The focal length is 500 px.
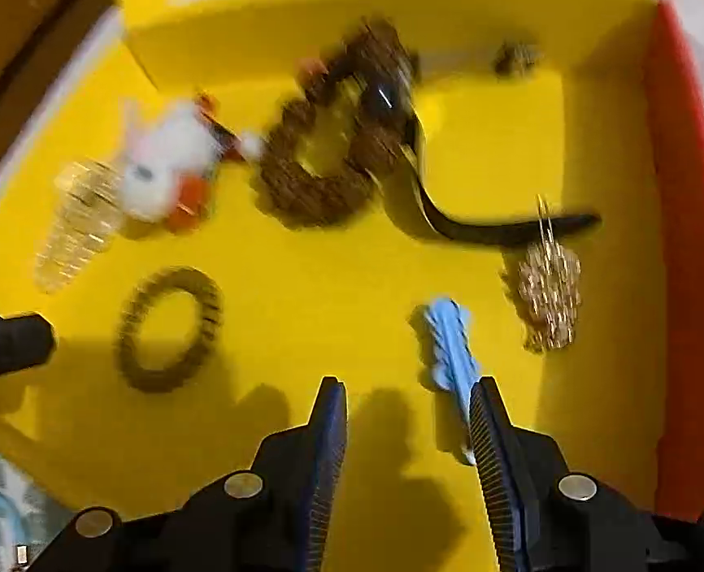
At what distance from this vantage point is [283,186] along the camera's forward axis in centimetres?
20.9

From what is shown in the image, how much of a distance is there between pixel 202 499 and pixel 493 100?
0.217 metres

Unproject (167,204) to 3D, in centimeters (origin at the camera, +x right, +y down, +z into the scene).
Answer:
(-8.3, -3.6, 21.4)

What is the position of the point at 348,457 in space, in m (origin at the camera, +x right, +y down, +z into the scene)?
(-0.002, 0.057, 0.162)

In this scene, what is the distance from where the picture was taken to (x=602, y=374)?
150 mm

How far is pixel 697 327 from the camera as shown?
0.120 m

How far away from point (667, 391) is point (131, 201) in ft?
0.738

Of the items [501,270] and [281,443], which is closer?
[281,443]

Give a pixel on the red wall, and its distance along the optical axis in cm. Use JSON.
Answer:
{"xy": [688, 234], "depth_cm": 13.7}

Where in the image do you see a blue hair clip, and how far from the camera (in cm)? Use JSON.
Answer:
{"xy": [448, 352], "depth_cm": 15.9}

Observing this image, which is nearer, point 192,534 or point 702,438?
point 192,534

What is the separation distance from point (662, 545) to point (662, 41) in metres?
0.202

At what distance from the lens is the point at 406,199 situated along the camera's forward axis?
0.207 metres

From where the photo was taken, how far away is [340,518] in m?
0.153

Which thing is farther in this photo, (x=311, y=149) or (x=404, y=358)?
(x=311, y=149)

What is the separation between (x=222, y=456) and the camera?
17.5 cm

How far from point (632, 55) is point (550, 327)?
15.1 cm

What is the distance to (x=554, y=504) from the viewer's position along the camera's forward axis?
7.5cm

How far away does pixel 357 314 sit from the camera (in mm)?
188
